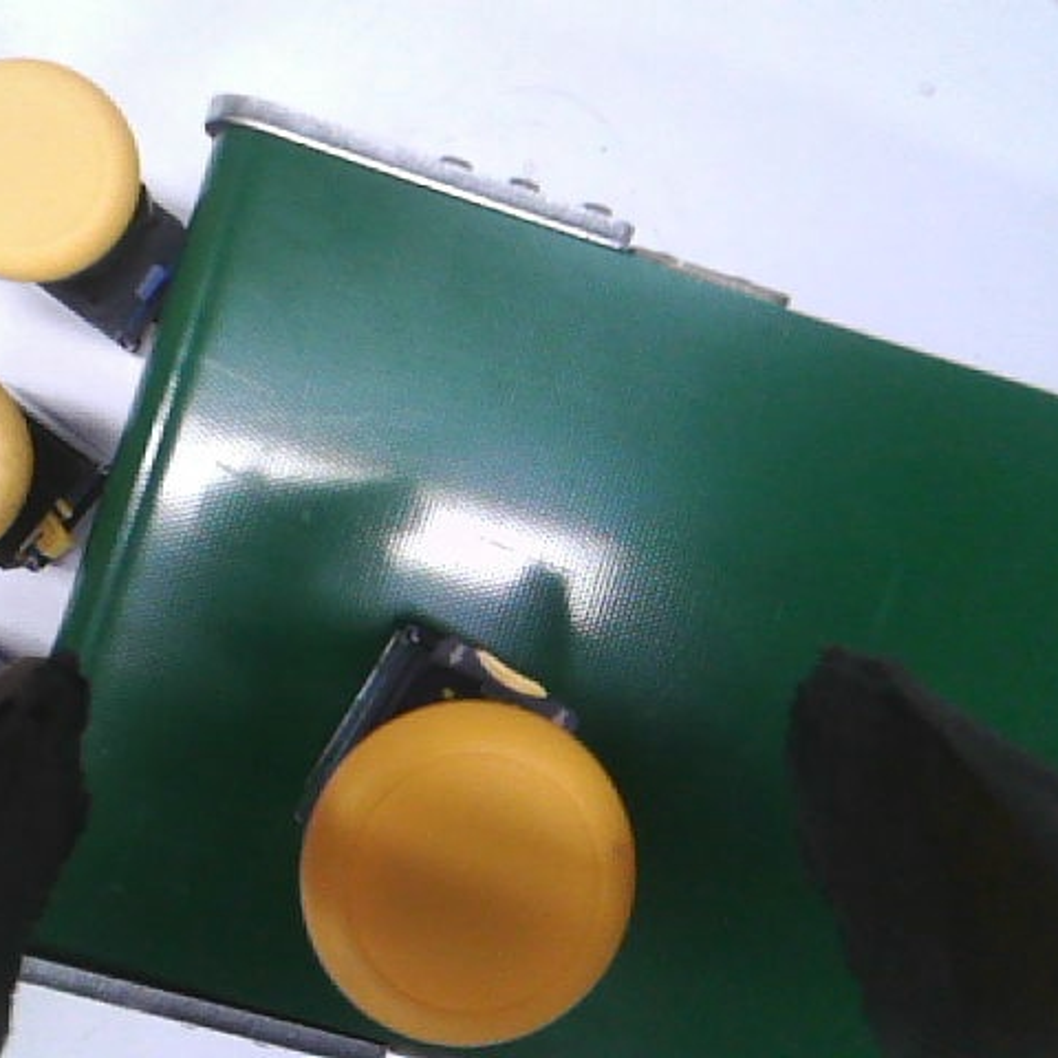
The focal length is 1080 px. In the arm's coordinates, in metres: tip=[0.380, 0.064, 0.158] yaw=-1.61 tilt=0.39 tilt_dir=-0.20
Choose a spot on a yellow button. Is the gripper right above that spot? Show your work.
Yellow button: at (468, 871)
Going straight down, the gripper lands at: (427, 747)
Gap right in the image ≈ 0.006 m
Gap up in the image ≈ -0.015 m
Image right, in the arm's axes = (cos(yaw), sin(yaw)) = (cos(-1.61), sin(-1.61)) = (-0.039, -0.999)
Image up, in the arm's axes = (-sin(yaw), cos(yaw)) = (0.999, -0.039)
Move = gap right · image right + gap up · image up = 0.006 · (-0.039, -0.999) + (-0.015) · (0.999, -0.039) = (-0.015, -0.005) m
Goal = tip + move = (0.380, 0.064) + (-0.015, -0.005) = (0.365, 0.059) m
Length of the move = √((-0.015)² + (-0.005)²) = 0.016 m
Lined up (within 0.02 m)? 0.016 < 0.02, so yes
